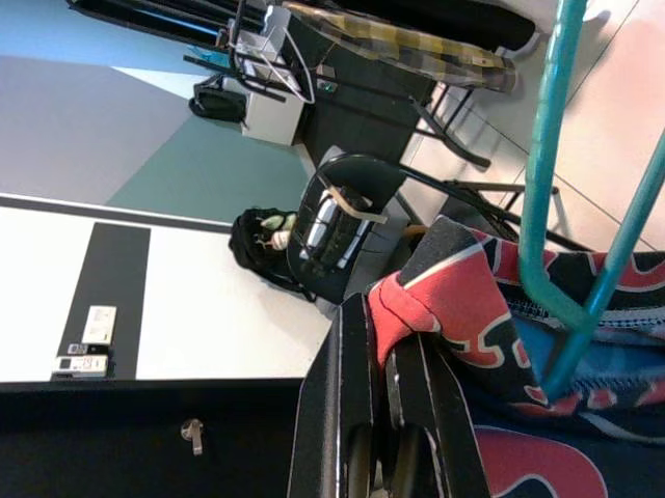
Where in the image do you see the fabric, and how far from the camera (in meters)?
(456, 301), 0.074 meters

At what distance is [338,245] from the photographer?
0.941 m

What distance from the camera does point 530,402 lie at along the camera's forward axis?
8.8 centimetres

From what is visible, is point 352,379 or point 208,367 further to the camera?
point 208,367

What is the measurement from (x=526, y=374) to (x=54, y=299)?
4.814ft

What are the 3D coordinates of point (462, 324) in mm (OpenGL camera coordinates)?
(23, -14, -75)

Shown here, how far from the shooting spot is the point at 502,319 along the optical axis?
0.075 metres

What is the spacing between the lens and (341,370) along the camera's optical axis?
74 millimetres

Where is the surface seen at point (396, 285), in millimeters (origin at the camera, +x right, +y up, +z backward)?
(12, -8, -82)

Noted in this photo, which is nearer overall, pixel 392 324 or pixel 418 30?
pixel 392 324

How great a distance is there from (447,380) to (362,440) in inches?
0.69

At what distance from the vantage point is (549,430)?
9.5cm

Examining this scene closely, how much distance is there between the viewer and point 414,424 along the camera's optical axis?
0.218 ft

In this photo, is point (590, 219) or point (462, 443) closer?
point (462, 443)

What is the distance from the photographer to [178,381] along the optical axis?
1.173 metres

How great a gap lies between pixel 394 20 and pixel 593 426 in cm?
111.3

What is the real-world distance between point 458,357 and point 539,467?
0.037m

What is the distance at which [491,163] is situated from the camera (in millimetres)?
1228
